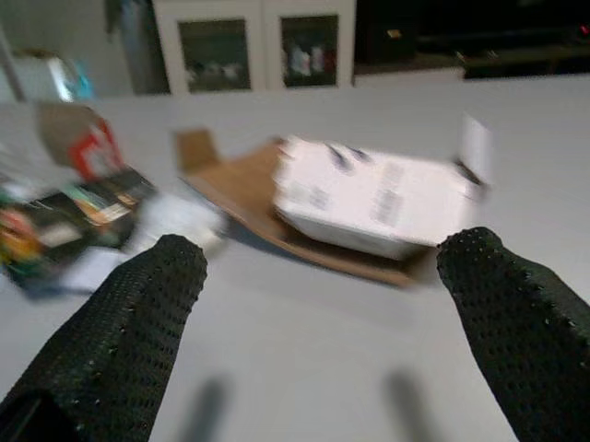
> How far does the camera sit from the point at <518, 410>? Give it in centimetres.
7.2 cm
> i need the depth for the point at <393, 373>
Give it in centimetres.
16.1 cm
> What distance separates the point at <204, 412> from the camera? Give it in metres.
0.148 m
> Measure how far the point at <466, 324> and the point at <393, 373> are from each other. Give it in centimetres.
8.0 cm
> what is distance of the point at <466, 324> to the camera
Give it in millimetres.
92 mm
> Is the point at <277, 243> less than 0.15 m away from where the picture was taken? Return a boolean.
false
